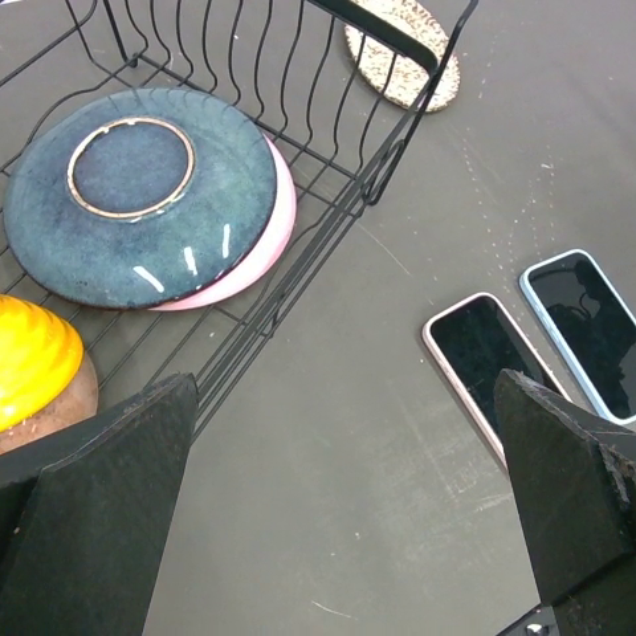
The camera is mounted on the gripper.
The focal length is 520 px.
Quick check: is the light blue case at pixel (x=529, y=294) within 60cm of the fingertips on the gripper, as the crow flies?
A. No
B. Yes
B. Yes
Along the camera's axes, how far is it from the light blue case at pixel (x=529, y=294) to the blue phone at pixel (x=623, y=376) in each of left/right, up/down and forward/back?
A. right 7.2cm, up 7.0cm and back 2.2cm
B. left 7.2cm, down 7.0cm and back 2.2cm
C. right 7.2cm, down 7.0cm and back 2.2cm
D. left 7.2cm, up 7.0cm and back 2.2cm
C. right 7.2cm, down 7.0cm and back 2.2cm
